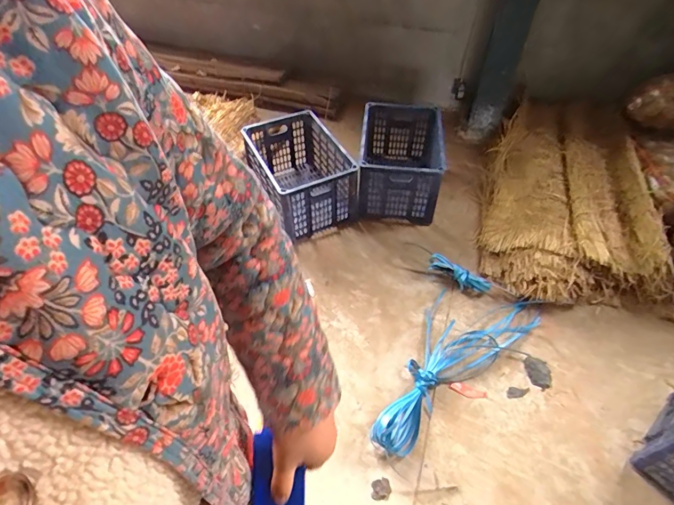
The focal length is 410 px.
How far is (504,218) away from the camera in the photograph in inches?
71.85

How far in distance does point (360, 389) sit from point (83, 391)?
4.306ft

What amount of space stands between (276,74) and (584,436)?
2241mm

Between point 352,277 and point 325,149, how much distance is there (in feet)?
1.96

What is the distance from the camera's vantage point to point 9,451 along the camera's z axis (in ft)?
0.47

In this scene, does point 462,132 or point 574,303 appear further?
point 462,132

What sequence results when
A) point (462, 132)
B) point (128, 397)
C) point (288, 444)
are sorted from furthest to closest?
1. point (462, 132)
2. point (288, 444)
3. point (128, 397)

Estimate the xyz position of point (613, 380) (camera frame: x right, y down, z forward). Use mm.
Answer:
(977, 451, 1447)

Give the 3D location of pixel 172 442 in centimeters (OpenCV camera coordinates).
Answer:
(-7.9, 9.2, 20.0)

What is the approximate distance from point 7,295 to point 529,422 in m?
1.50

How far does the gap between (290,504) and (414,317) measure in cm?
113.2

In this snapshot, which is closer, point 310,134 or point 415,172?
point 415,172

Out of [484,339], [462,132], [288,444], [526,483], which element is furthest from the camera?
[462,132]

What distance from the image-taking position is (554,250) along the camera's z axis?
1679 millimetres

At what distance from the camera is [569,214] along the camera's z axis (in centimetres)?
179.2

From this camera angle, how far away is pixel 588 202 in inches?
72.03

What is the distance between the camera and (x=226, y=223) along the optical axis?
34.1 centimetres

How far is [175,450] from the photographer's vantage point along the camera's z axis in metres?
0.20

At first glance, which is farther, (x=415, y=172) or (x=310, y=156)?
(x=310, y=156)

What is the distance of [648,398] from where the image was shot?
1.39 m

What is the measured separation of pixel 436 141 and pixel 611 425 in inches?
49.35

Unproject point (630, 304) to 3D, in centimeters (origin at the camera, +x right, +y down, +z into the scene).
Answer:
(117.2, 20.7, 163.5)

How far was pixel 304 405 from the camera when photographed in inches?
16.86
